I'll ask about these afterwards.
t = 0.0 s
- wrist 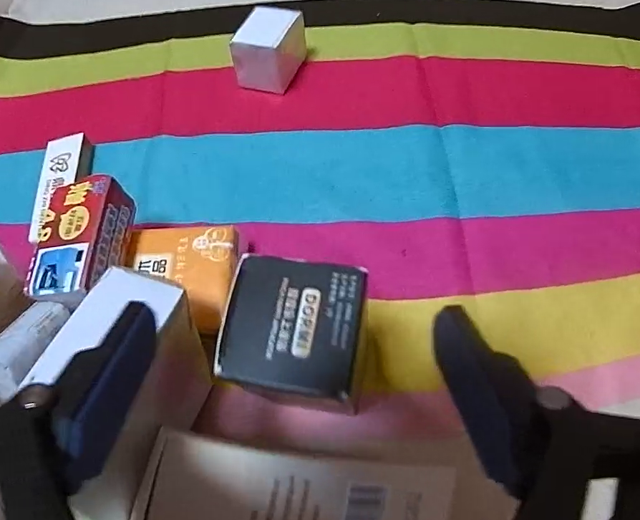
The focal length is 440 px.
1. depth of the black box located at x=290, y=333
12.2 cm
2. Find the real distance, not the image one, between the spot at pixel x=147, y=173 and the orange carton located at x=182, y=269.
9.2 cm
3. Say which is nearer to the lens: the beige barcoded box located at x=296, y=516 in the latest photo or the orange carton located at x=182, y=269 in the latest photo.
the beige barcoded box
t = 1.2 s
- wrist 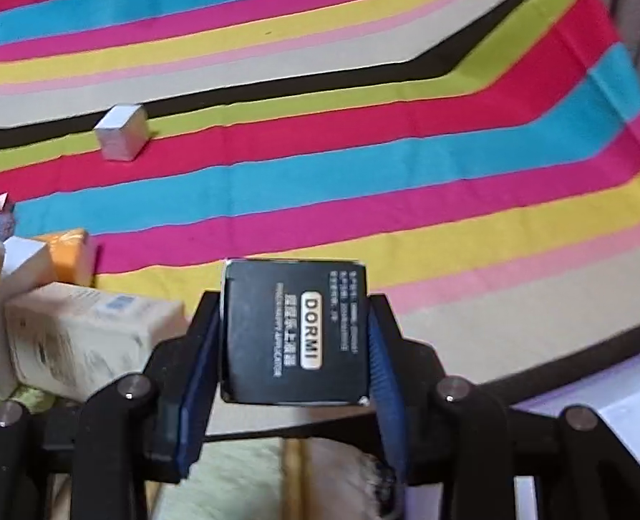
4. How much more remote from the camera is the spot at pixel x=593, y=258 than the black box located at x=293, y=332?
17.1 cm
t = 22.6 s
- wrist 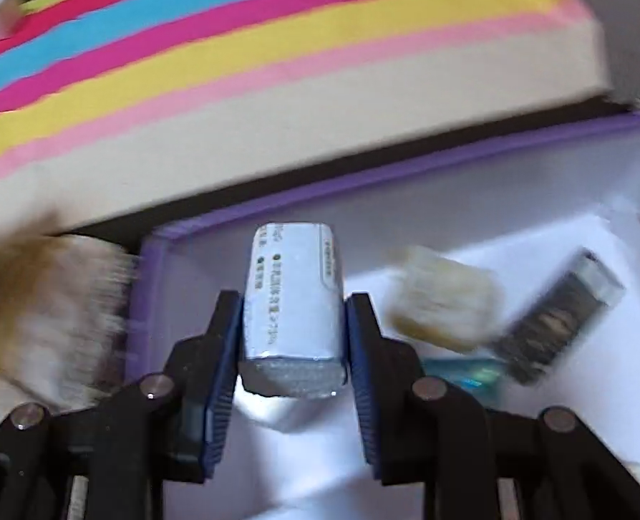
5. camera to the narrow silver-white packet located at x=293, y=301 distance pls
11.2 cm
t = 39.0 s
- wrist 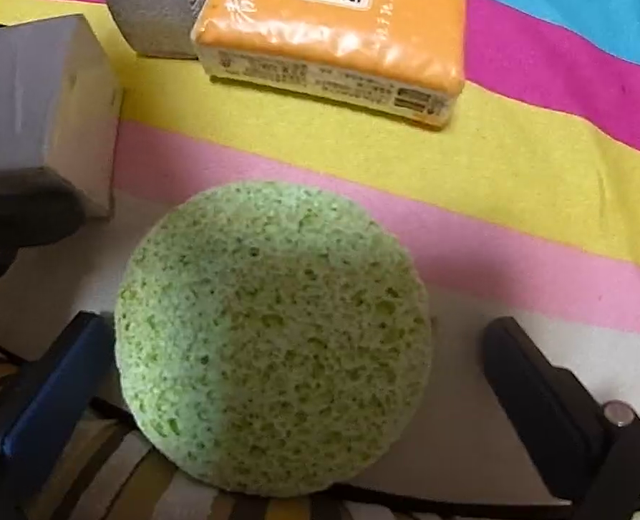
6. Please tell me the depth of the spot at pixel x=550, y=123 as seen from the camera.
12.2 cm
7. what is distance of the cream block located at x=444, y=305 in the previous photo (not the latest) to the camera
25.5 cm
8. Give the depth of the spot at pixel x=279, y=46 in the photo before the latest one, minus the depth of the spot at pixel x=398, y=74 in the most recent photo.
15.6 cm
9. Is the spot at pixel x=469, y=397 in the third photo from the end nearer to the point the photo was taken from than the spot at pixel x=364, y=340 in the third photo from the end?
yes
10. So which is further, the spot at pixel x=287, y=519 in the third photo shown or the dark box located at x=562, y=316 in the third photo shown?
the dark box located at x=562, y=316 in the third photo shown
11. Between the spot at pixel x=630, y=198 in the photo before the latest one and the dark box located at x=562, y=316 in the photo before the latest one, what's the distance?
10.9 cm
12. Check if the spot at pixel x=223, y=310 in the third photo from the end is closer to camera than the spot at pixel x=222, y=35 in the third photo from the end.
yes
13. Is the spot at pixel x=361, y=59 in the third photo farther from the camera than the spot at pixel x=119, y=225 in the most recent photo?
yes
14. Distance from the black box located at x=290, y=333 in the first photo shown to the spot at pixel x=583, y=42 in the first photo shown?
33.4 cm
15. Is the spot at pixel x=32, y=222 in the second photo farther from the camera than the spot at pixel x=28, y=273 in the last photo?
yes
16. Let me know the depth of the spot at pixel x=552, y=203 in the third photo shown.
25.9 cm
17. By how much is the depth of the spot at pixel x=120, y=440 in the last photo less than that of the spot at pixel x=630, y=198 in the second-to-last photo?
15.9 cm
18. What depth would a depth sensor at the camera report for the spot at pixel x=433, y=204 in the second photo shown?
32.9 cm
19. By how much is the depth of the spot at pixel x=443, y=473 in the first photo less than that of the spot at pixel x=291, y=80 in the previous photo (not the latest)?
10.8 cm
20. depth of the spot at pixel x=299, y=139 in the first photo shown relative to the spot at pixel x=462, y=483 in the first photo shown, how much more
8.4 cm
